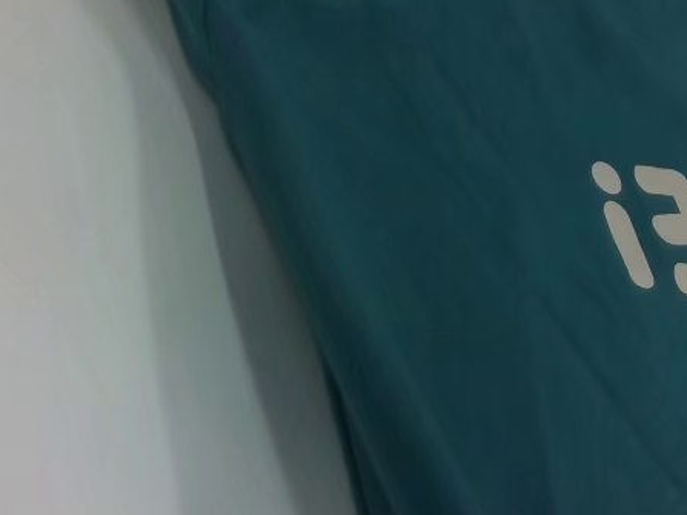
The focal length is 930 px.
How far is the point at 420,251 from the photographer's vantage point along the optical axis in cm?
27.2

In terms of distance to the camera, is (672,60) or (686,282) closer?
(686,282)

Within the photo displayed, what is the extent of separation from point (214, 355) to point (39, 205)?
0.06 metres

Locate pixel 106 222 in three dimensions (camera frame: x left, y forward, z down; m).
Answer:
(0.059, 0.234, -0.009)

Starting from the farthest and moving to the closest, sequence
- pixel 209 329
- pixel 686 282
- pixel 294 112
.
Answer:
pixel 686 282
pixel 294 112
pixel 209 329

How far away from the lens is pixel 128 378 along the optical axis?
0.22 meters

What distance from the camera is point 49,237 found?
0.736ft

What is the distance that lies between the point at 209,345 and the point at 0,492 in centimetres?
6.1

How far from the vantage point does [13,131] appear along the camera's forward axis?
23.3 centimetres

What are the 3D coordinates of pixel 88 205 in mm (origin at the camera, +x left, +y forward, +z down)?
(64, 233, -13)

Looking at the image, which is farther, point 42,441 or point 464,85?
point 464,85

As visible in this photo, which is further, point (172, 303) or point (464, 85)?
point (464, 85)

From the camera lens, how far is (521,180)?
12.17 inches

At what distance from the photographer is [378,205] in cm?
27.3

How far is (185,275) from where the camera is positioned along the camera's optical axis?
23.8 centimetres

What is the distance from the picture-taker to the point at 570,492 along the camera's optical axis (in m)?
0.25

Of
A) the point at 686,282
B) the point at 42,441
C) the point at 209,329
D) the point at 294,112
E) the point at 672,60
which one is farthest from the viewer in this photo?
the point at 672,60

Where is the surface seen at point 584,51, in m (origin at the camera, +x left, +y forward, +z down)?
(-0.093, 0.369, -0.079)

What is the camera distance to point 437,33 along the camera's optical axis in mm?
330

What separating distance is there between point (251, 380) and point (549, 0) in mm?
219

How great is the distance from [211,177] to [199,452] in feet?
0.26

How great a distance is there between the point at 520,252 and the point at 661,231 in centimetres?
7.0

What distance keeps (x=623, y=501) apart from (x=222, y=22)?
181mm
